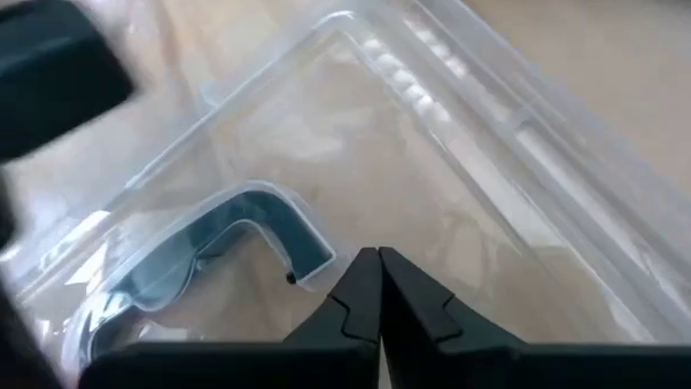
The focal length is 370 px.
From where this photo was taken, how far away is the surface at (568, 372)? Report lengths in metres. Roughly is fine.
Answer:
0.04 m.
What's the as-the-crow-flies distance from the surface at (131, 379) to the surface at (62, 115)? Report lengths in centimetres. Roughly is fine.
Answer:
~7 cm
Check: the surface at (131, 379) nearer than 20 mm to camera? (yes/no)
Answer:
no
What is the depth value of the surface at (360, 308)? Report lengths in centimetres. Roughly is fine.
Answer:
7 cm.
